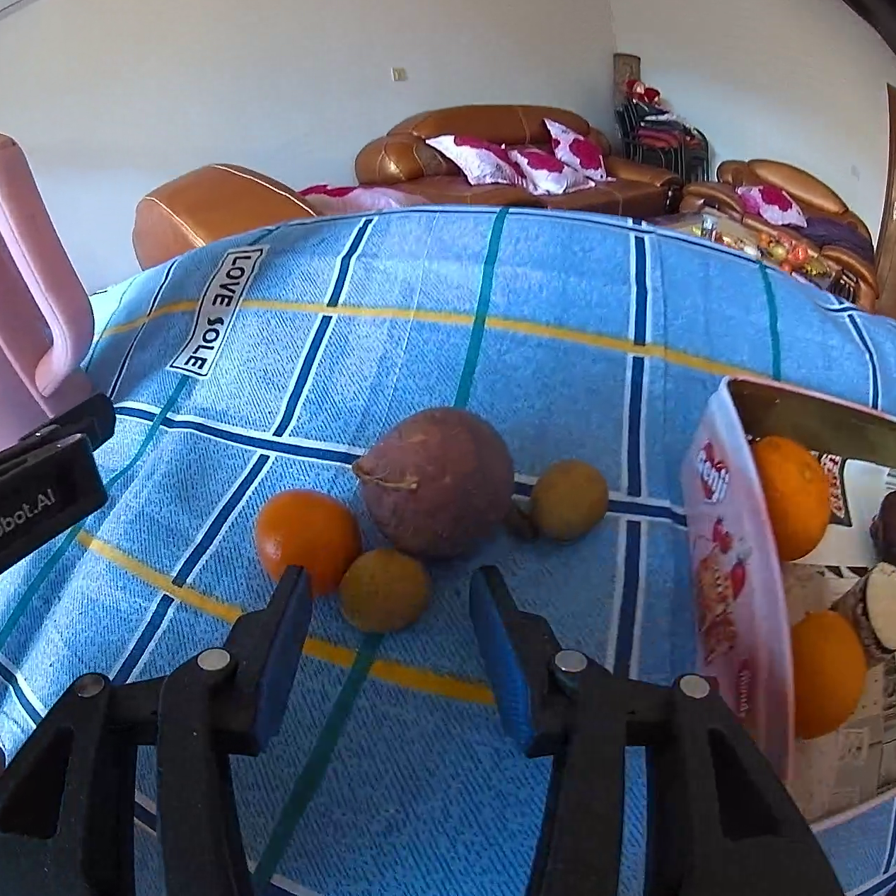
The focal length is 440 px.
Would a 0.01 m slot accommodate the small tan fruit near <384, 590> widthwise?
No
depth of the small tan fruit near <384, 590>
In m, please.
0.119 m
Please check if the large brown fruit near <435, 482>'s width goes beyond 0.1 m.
No
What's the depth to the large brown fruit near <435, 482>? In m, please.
0.116 m
